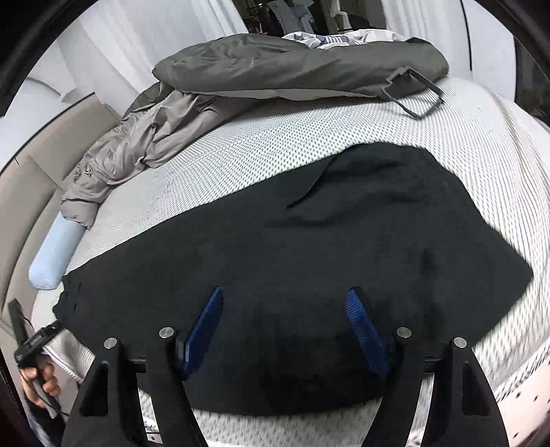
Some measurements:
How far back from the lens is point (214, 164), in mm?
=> 452 mm
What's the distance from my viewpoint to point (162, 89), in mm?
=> 752 mm
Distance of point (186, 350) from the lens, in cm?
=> 6.6 cm
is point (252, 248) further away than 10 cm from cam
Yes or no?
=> Yes
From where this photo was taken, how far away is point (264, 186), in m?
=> 0.307 m
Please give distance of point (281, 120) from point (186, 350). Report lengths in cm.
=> 56.9 cm
